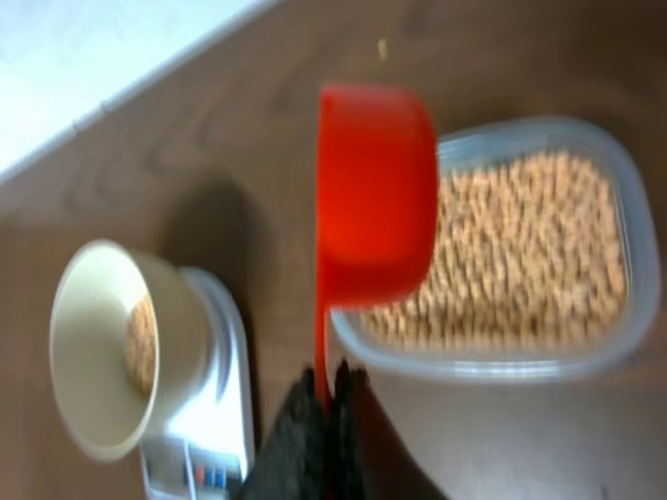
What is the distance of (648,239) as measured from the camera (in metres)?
0.18

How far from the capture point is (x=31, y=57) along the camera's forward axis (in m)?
0.46

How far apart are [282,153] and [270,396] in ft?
0.69

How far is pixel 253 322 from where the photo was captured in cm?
39.8

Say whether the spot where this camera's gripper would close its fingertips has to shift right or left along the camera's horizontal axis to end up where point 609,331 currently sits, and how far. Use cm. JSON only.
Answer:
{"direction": "right", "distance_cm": 12.2}

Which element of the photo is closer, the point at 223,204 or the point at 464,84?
the point at 464,84

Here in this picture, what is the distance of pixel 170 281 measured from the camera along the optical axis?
355 mm

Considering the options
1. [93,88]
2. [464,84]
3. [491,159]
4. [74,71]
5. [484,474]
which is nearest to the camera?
[491,159]

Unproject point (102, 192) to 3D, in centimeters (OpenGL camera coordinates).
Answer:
(-29.3, 7.3, -55.8)

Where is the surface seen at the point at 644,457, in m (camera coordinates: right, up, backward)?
(0.161, -0.108, -0.238)

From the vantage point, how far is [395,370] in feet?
1.05

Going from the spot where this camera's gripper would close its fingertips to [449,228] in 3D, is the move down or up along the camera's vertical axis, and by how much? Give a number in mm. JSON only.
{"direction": "up", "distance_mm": 46}

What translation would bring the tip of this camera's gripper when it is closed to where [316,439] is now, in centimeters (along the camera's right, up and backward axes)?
(0.1, 0.5, 2.4)

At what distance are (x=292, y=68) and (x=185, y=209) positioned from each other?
17.9cm

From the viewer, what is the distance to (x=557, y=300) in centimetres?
21.7

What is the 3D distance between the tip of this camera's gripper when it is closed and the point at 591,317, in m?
0.17

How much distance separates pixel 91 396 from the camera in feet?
1.30

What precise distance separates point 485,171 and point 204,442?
324 millimetres

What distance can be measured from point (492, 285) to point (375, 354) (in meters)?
0.07

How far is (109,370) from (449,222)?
0.35 m

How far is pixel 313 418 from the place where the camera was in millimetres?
77

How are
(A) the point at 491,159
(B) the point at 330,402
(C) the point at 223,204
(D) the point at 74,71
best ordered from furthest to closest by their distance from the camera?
(D) the point at 74,71
(C) the point at 223,204
(A) the point at 491,159
(B) the point at 330,402

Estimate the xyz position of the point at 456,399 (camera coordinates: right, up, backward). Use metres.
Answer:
(0.079, -0.096, -0.294)

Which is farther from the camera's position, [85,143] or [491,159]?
[85,143]

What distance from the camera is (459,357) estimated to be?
0.23 metres

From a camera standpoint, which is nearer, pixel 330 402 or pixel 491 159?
pixel 330 402

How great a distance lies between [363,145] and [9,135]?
0.72m
